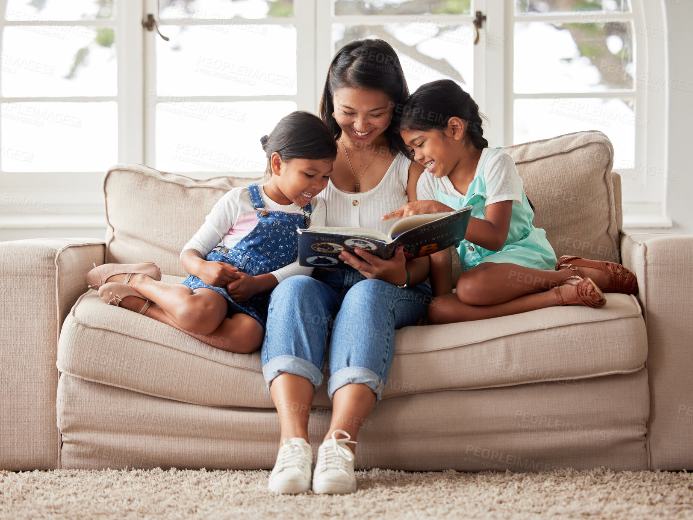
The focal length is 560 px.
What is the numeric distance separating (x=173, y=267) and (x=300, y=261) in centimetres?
69

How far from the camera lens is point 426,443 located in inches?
52.5

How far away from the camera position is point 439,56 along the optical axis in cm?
276

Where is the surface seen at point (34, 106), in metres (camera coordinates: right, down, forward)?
(-1.57, -0.77, 2.85)

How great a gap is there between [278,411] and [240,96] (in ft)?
6.46

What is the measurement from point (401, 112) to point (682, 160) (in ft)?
5.37

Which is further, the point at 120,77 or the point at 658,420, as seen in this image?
the point at 120,77

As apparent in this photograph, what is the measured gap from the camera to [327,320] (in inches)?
53.2

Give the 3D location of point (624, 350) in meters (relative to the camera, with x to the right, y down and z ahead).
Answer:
(0.63, 0.20, 1.27)

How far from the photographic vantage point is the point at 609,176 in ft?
6.04

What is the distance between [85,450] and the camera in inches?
54.6

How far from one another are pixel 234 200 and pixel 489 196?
2.36 feet

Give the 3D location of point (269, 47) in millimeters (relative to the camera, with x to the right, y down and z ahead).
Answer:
(-379, -1047, 2779)

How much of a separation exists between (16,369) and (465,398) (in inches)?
43.7

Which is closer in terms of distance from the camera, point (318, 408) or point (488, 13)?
point (318, 408)

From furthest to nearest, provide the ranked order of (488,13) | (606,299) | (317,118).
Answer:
(488,13) → (317,118) → (606,299)

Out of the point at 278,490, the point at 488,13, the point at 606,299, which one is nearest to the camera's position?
the point at 278,490

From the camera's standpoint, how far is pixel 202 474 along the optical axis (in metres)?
1.32

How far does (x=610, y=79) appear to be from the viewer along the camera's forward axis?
2.76m

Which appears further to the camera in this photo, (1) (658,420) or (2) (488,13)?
(2) (488,13)

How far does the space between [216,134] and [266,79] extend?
0.37m

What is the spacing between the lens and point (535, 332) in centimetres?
130

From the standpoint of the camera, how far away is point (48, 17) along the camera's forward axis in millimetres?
2814
